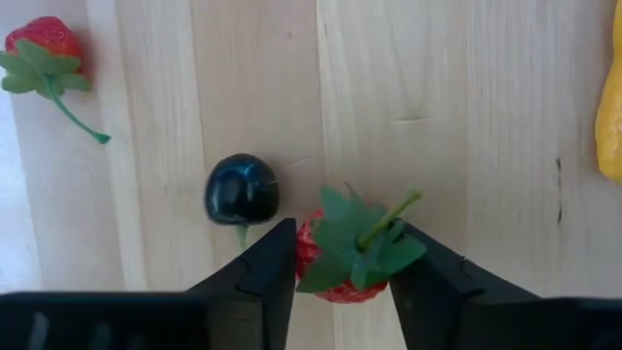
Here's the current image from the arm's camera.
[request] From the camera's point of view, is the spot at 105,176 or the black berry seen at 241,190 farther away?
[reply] The spot at 105,176.
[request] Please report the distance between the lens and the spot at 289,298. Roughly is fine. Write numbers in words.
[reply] Three inches.
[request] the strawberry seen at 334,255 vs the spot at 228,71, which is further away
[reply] The spot at 228,71.
